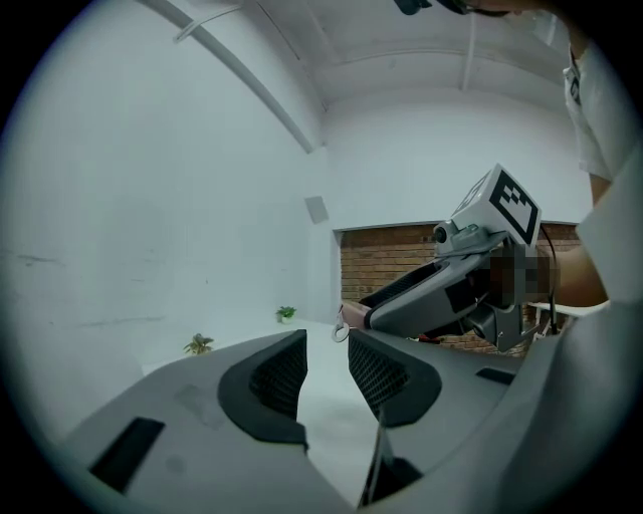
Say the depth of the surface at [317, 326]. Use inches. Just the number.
30.6
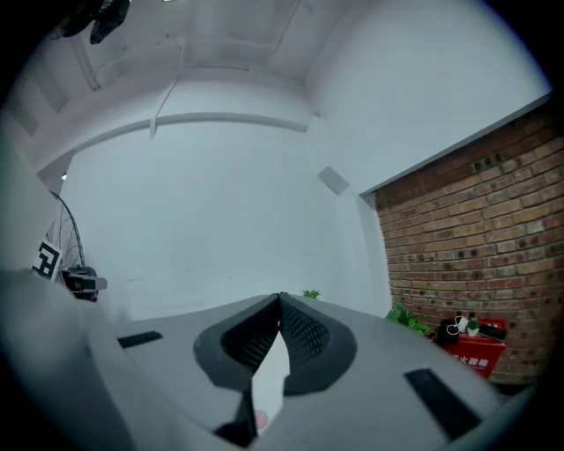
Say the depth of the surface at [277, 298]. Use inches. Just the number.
3.9
